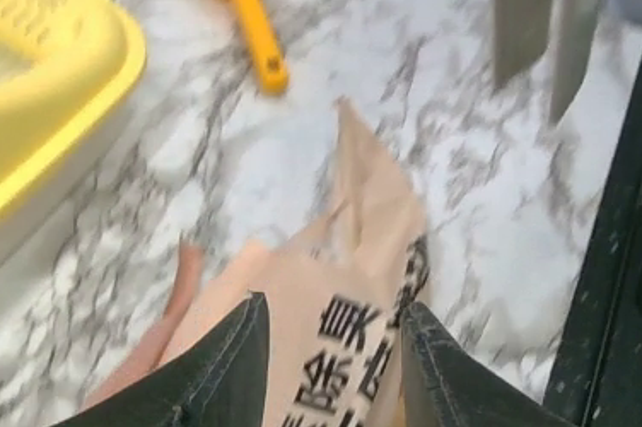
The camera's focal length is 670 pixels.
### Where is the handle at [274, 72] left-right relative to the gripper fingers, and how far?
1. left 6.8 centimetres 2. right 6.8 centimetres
1

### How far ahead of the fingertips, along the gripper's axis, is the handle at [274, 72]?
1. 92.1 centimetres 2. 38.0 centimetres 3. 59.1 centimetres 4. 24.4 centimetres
2

